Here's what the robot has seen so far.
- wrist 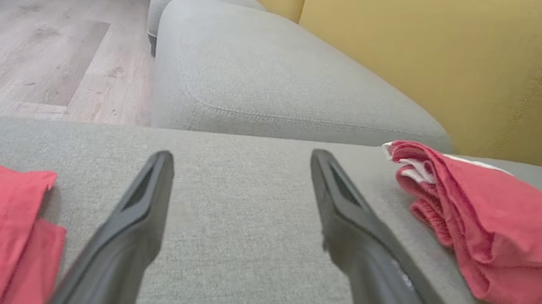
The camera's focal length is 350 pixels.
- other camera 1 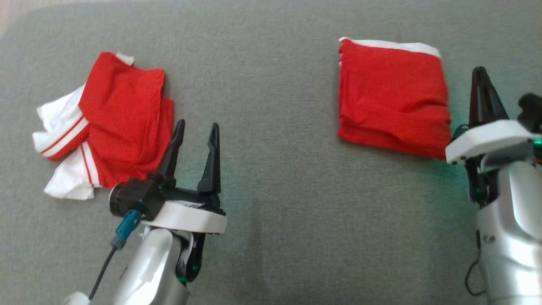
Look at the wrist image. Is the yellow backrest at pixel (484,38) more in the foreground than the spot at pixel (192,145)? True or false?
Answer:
False
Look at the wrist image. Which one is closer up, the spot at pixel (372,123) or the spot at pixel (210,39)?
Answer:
The spot at pixel (372,123)
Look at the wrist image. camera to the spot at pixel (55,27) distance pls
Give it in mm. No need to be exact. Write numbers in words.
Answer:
One thousand six hundred eighty millimetres
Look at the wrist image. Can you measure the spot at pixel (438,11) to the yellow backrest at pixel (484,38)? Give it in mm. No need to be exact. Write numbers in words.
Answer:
One hundred sixty millimetres
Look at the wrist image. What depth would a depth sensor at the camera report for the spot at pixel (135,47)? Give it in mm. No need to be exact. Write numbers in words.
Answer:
One thousand seven hundred twenty-four millimetres
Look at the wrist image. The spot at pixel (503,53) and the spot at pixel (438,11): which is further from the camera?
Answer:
The spot at pixel (438,11)
